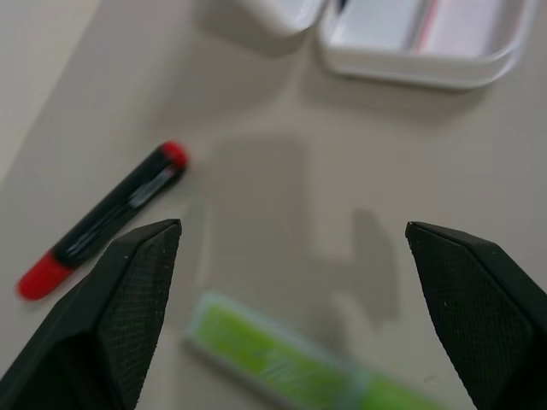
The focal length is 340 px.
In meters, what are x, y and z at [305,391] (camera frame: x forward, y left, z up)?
(0.127, -0.012, -0.070)

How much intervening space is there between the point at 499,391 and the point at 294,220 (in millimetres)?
109

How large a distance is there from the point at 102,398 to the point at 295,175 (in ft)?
0.42

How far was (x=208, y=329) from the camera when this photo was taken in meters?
0.15

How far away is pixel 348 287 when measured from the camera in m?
0.14

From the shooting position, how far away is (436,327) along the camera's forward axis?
8.8 cm

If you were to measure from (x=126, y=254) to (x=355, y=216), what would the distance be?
0.348 ft

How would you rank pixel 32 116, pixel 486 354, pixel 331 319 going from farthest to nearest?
pixel 32 116 > pixel 331 319 > pixel 486 354

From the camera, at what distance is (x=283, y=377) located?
0.431ft

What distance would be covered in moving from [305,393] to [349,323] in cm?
3.1

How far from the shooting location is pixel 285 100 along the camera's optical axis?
0.19 m

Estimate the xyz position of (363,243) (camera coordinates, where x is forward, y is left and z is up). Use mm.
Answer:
(146, -39, -16)

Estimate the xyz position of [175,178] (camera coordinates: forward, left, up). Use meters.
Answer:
(0.202, 0.058, 0.017)

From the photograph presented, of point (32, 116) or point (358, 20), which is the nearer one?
point (358, 20)

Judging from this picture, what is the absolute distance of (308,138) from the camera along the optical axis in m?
0.17

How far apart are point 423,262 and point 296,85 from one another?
12.9 centimetres

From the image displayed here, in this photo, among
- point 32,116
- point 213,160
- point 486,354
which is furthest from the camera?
point 32,116

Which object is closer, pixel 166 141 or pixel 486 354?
pixel 486 354

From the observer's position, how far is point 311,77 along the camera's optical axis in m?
0.19

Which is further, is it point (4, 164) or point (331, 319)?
point (4, 164)

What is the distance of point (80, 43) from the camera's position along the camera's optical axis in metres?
0.29

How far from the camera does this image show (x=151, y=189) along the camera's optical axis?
0.20m

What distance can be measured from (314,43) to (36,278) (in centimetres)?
22.0
